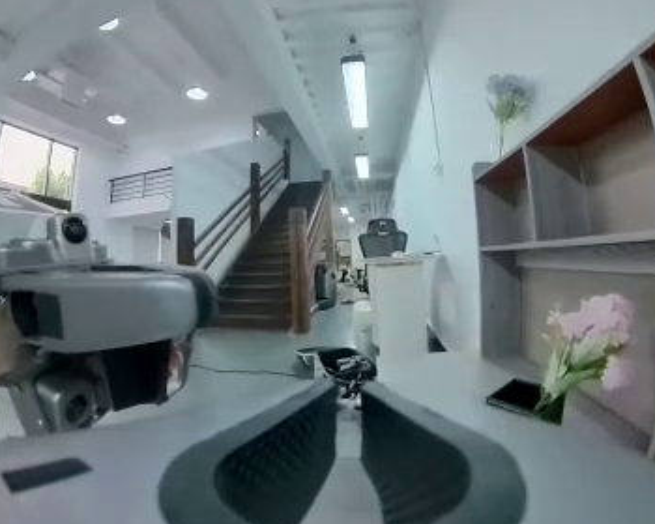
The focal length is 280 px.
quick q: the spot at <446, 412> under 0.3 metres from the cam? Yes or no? no
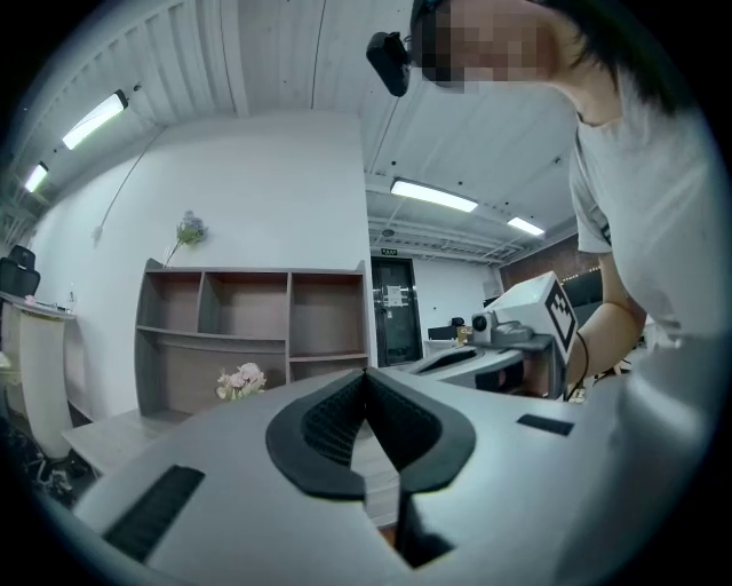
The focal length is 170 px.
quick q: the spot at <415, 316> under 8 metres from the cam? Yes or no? yes
